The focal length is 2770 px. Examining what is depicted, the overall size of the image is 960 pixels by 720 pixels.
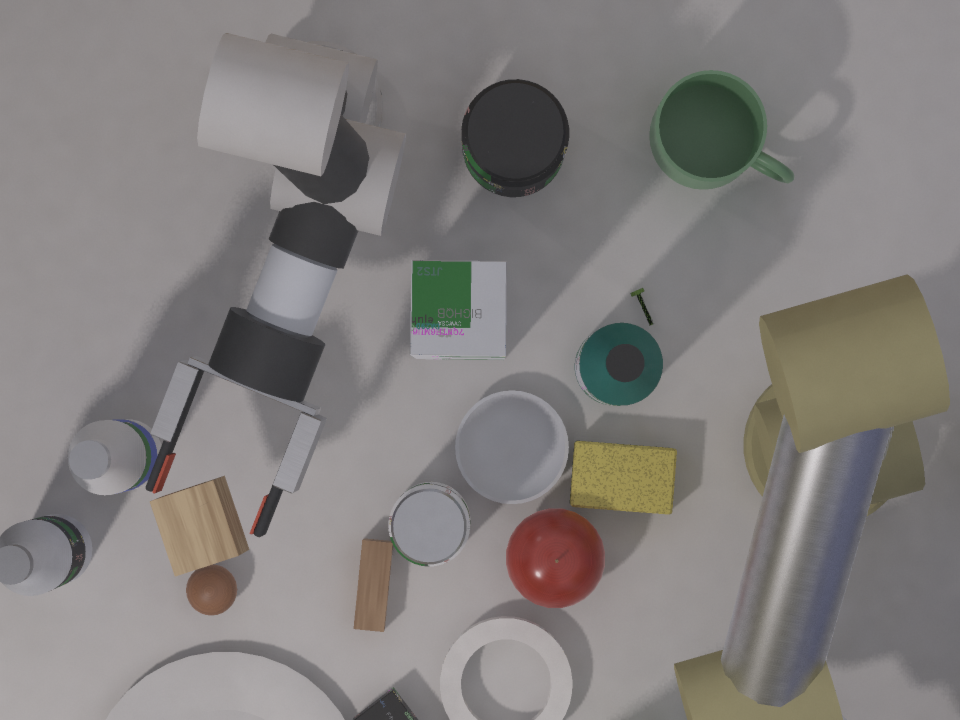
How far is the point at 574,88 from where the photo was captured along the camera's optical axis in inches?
92.54

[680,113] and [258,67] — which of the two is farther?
[680,113]

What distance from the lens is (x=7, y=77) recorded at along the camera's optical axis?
235.1cm

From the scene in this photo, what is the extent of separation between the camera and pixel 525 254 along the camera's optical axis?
7.705 feet

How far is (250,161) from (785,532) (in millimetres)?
594

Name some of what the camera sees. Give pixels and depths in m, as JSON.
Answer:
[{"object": "sponge", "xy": [623, 477], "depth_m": 2.311}]

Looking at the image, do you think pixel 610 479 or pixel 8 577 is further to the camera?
pixel 610 479

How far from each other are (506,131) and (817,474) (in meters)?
0.40

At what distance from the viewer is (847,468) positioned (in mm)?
2017

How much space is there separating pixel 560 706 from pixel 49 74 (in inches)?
27.09

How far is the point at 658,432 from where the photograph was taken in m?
2.35

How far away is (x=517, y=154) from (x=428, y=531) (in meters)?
0.31

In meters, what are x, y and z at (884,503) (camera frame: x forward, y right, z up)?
(2.345, 0.343, -0.122)

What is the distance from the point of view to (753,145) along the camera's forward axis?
234.2 centimetres

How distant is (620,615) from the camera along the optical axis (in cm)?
234.3

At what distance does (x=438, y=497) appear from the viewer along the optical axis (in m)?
2.23

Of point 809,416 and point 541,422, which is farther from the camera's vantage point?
point 541,422

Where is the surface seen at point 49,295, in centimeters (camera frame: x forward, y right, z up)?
(234.8, -36.6, 5.5)
